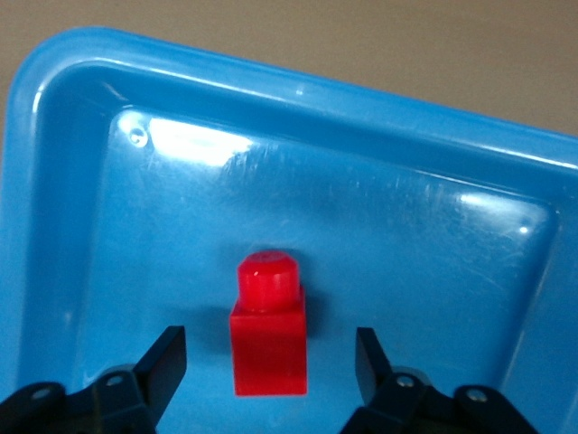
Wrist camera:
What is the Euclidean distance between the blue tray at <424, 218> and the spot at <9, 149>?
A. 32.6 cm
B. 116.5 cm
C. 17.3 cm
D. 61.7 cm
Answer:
C. 17.3 cm
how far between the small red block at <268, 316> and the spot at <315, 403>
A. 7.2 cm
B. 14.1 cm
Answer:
A. 7.2 cm
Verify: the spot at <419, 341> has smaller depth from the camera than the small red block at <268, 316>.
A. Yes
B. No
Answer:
B. No
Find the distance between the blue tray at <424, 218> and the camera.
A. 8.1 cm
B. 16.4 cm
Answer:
B. 16.4 cm
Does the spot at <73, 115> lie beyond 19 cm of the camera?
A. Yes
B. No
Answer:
B. No
